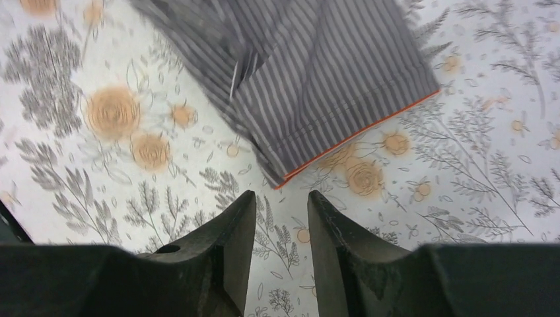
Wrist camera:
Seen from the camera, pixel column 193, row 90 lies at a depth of 9 in.
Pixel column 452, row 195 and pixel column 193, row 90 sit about 9 in from each other.
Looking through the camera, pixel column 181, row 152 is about 9 in away.
